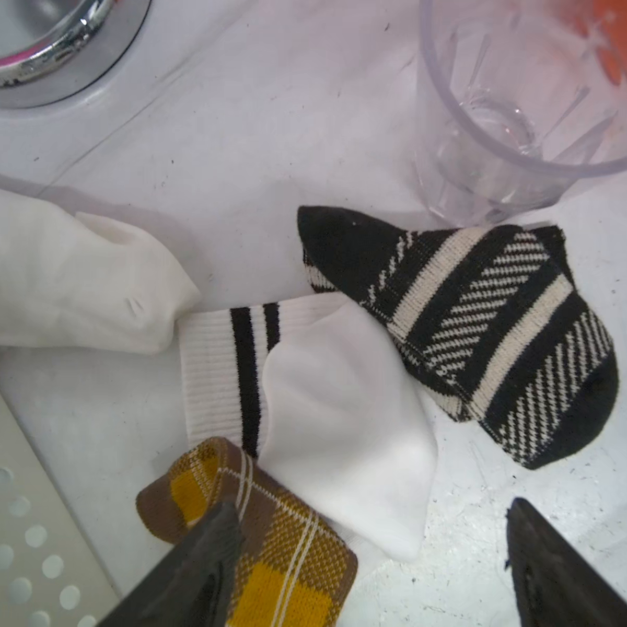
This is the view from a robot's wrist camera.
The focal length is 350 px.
What's the forward offset of the white black-striped sock at pixel x=330, y=424 from the fingertips along the tool axis?
Approximately 4 cm.
What distance separates the chrome stand at pixel x=3, y=48 from the camera?
Approximately 16 cm.
Sighting down the gripper, is the socks at pixel x=482, y=325 within 4 cm of that line?
No.
